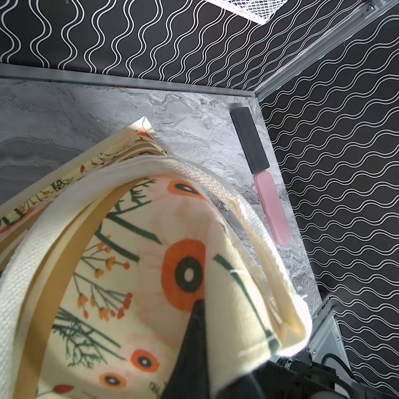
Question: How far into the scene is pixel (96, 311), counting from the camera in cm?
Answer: 11.8

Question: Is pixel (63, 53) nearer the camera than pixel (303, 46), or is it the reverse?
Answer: pixel (63, 53)

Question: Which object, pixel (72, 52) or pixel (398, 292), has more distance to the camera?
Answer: pixel (398, 292)

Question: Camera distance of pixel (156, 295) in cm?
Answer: 11.4

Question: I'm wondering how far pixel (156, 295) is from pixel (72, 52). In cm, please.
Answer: 47.6

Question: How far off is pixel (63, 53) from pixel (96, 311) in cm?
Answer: 46.7

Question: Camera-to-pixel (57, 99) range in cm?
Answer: 41.1

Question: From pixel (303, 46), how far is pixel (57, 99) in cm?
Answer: 66.0

